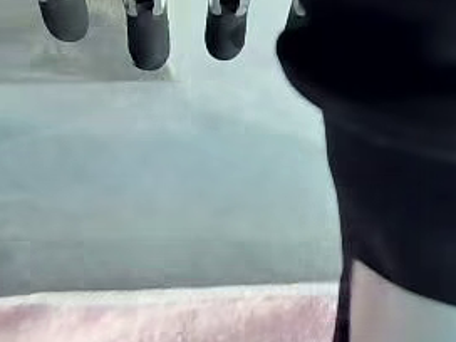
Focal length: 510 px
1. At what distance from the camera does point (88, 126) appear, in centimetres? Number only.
27.6
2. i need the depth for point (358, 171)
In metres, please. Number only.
0.069
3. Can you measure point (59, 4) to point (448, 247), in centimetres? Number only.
13.7
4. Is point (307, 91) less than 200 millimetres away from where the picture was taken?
Yes
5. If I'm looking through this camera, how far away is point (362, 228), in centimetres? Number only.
7.3
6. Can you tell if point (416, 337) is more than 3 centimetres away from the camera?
Yes
